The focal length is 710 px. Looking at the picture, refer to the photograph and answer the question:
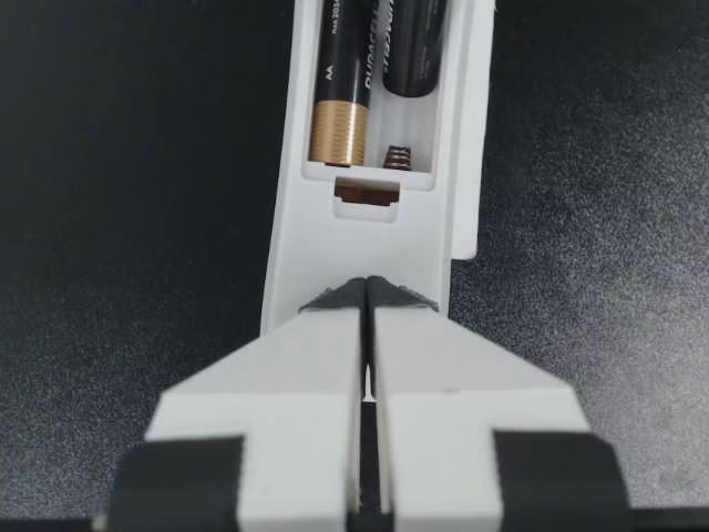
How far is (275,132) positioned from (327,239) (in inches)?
1.79

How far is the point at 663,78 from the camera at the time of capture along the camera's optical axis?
200 mm

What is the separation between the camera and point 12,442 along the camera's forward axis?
196 millimetres

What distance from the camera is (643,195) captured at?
200 mm

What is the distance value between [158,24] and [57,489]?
0.133 meters

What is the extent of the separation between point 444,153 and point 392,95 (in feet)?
0.087

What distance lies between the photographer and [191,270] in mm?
197

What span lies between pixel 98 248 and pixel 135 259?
0.036ft

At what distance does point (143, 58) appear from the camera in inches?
7.79

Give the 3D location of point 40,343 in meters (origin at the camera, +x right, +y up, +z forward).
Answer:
(-0.094, -0.023, 0.197)

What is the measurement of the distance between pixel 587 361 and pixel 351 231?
3.14 inches

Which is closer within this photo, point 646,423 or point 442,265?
point 442,265

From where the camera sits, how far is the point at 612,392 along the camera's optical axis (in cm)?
19.9

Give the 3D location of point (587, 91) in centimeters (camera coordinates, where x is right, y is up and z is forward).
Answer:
(6.0, 4.8, 20.0)

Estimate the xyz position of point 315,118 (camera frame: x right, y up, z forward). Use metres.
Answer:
(-0.015, 0.036, 0.176)

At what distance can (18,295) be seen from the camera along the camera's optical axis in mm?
197

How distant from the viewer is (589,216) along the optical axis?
20.0 cm

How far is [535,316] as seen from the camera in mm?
199

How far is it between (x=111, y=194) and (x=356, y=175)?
0.074m

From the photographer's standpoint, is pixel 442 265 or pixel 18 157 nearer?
pixel 442 265
